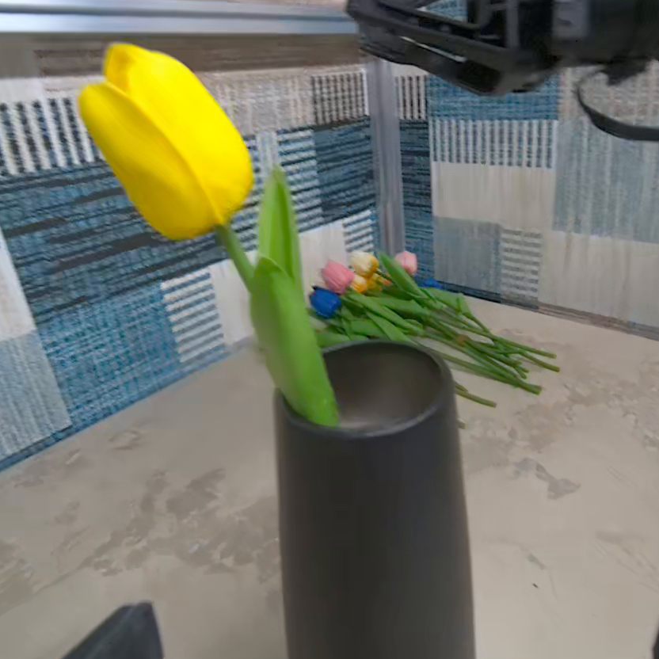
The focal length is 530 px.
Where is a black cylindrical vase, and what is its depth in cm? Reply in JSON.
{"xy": [369, 480], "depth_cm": 18.6}
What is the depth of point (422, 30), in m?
0.244
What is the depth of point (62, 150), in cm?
55.2
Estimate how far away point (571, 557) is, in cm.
39.8
